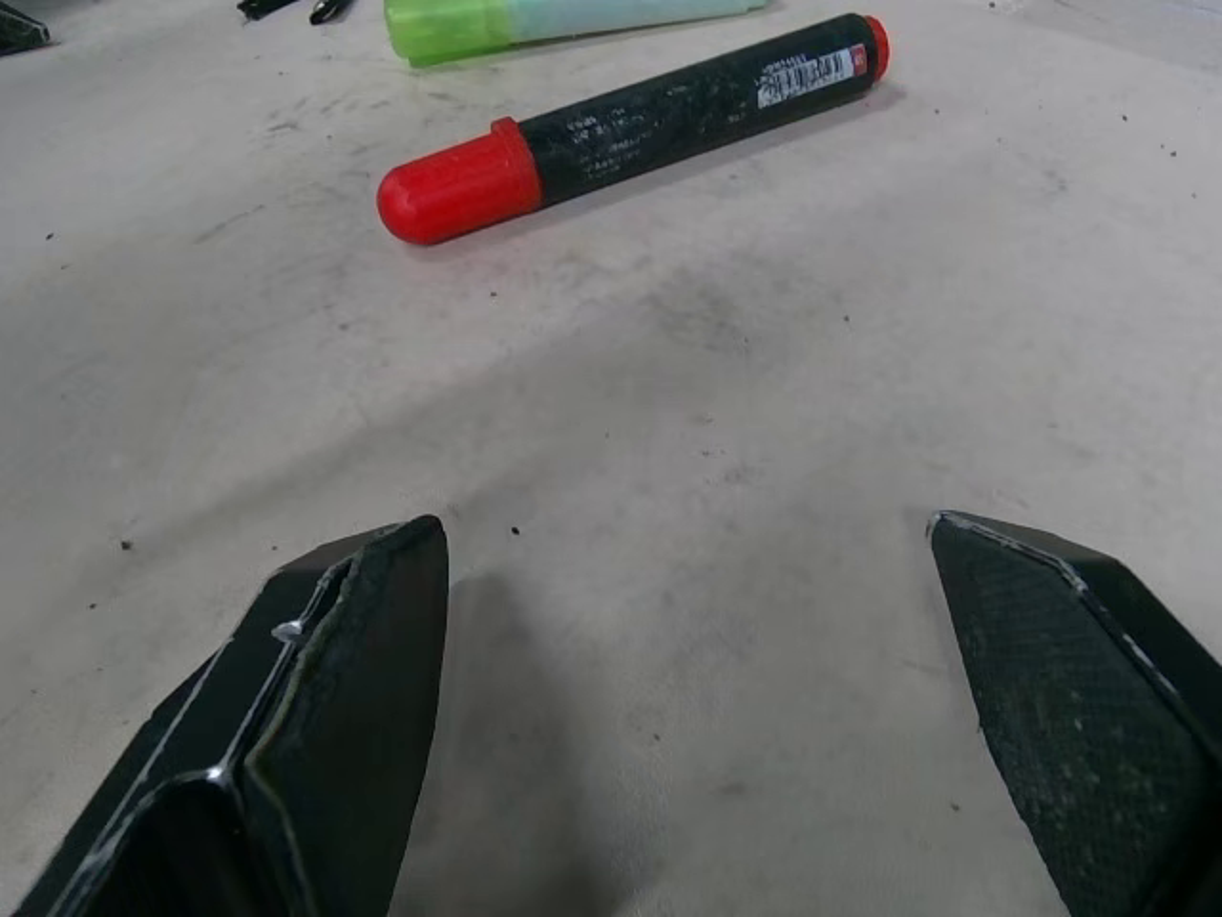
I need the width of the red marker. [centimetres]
1.9cm
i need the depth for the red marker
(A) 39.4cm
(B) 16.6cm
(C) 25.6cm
(B)
